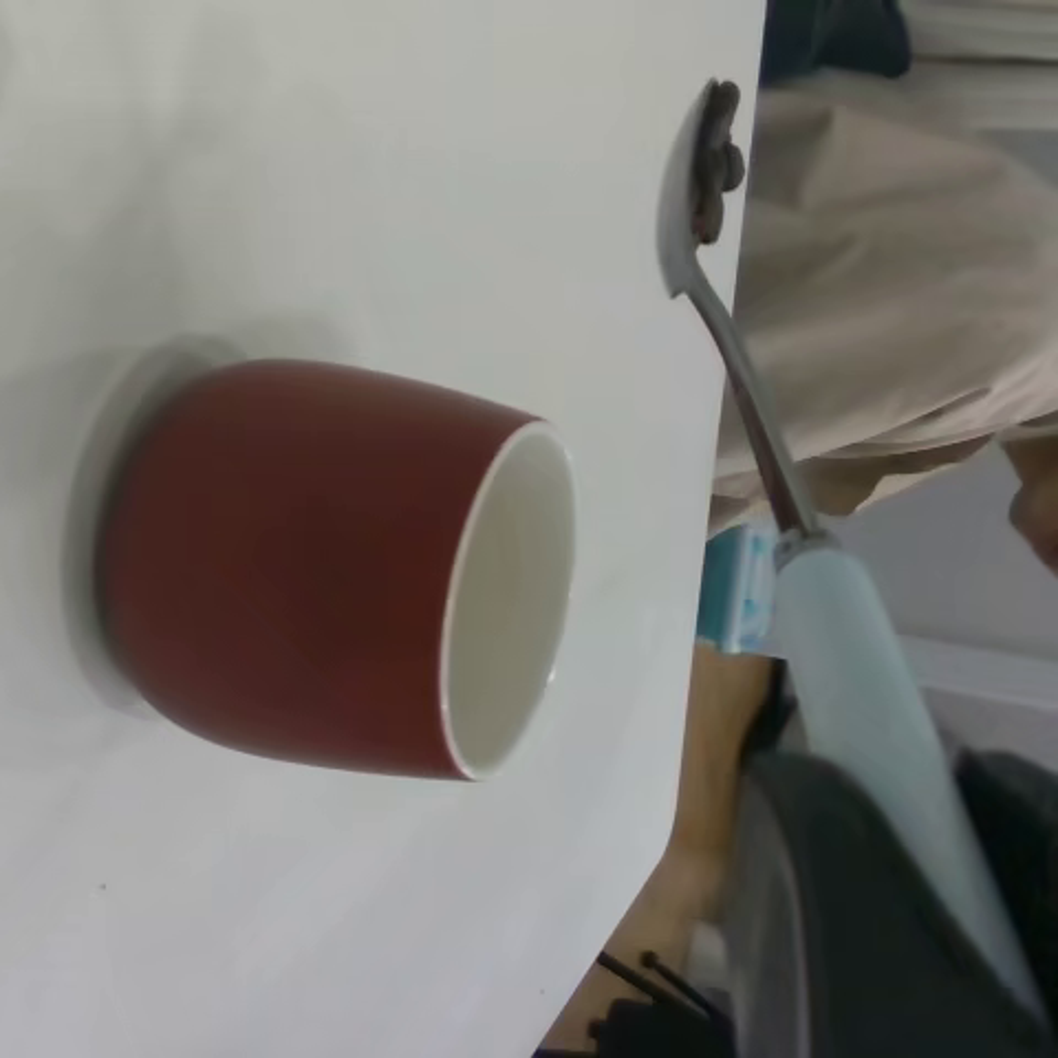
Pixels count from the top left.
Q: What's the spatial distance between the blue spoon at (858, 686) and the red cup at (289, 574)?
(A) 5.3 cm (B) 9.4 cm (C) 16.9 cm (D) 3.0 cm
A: (C)
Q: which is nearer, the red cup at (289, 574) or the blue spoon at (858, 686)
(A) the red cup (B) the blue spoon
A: (B)
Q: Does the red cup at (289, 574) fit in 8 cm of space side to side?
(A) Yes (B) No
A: (B)
